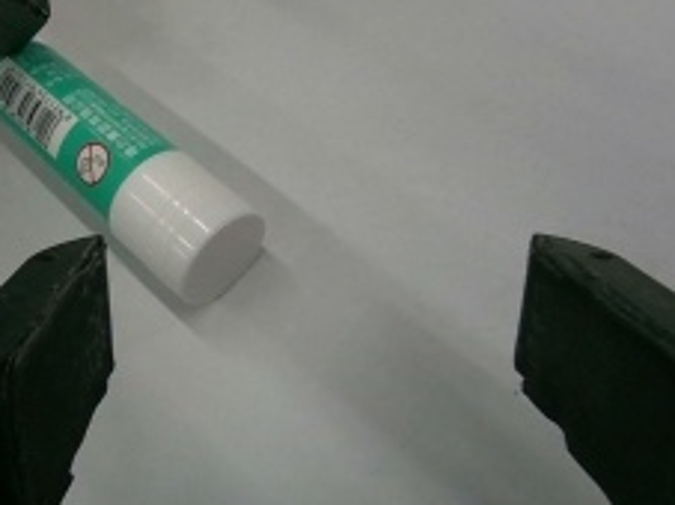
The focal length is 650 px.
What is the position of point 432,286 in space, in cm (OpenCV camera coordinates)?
(2.1, 0.8, 15.0)

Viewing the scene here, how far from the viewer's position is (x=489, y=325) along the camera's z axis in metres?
0.15

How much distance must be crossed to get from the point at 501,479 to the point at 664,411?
67 mm

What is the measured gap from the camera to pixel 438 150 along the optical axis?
16.5cm

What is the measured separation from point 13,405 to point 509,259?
11.5 cm

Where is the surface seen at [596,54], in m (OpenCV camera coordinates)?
(0.066, -0.051, 0.173)

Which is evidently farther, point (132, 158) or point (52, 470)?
point (132, 158)

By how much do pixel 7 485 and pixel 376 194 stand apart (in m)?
0.11

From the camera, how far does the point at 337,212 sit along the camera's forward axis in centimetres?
15.9

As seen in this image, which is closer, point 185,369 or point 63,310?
point 63,310

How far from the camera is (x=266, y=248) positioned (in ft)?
0.51

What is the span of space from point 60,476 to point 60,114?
9.6 centimetres

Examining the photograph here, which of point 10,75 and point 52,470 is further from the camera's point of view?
point 10,75

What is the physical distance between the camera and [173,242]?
136 mm

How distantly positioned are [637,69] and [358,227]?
82 millimetres

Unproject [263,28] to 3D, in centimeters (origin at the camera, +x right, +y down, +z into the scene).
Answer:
(-2.2, -6.5, 18.4)

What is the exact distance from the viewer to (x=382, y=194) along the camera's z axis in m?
0.16

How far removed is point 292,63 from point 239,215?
60mm

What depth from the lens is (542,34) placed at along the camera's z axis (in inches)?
6.97

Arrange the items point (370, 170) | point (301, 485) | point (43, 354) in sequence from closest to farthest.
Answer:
point (43, 354), point (301, 485), point (370, 170)

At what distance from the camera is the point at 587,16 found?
17.8cm

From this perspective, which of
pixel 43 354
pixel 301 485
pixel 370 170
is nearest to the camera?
pixel 43 354

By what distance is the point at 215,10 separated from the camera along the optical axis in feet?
0.62
